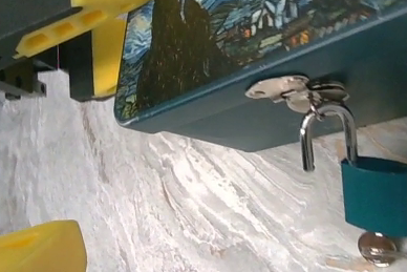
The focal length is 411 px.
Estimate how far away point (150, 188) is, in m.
0.276
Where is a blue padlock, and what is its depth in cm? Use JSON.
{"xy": [377, 191], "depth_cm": 13.6}
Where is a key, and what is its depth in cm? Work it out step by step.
Location: (377, 248)
Endpoints: (358, 242), (398, 257)
Apparent span = √((398 - 358)² + (257 - 242)²) = 43 px
Physical span ≈ 1.5 cm
Depth = focal length · physical span / apparent span = 411 · 1.5 / 43 = 14.3 cm
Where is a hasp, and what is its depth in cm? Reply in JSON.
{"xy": [284, 88], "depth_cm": 12.5}
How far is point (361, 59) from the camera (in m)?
0.110
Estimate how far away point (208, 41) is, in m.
0.140
